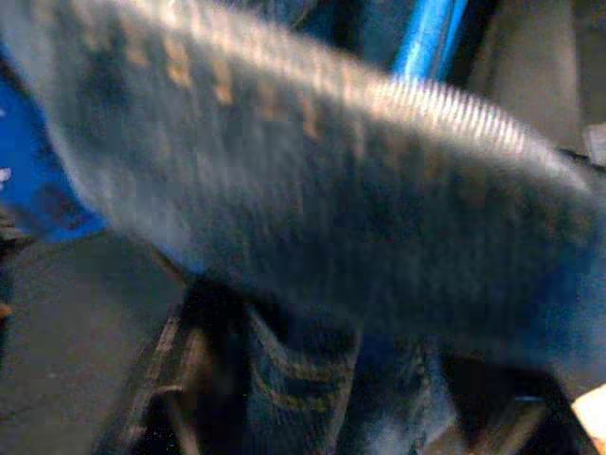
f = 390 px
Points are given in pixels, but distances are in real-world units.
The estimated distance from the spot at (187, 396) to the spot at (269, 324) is 0.018 m.
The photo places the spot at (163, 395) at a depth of 0.060 m.
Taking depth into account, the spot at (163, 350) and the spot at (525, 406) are 0.061 m apart.
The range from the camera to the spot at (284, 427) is 0.077 m.
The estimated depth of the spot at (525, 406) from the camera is 0.063 m.
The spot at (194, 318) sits 0.070 m from the camera.
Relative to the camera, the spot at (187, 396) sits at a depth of 0.063 m.
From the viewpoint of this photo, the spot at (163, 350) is 0.066 m away.
